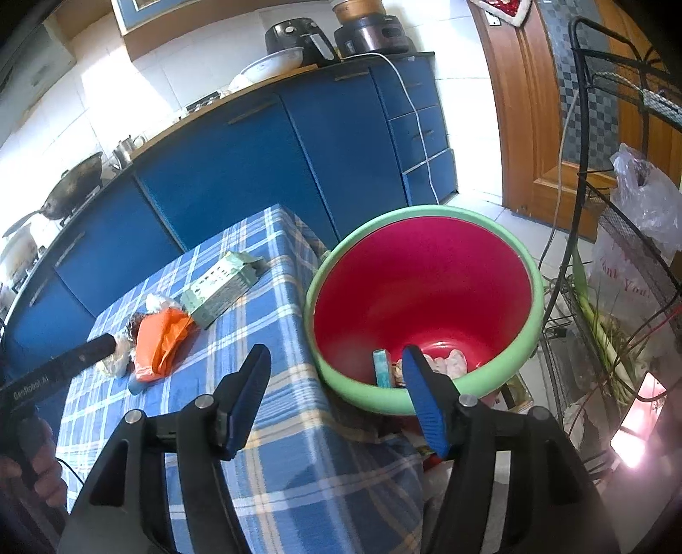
[request] Which is further into the scene, the point at (x=301, y=165) or the point at (x=336, y=294)?
[1] the point at (x=336, y=294)
[2] the point at (x=301, y=165)
[reply] [2]
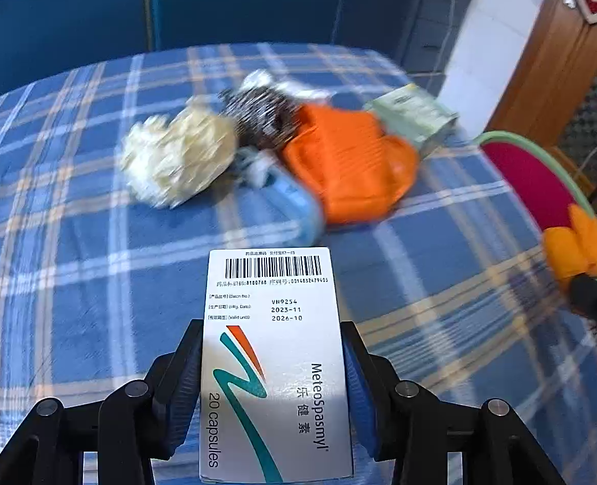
[request] Which is further into the scene, the point at (x=52, y=180) or the point at (x=227, y=45)?
[1] the point at (x=52, y=180)
[2] the point at (x=227, y=45)
[reply] [2]
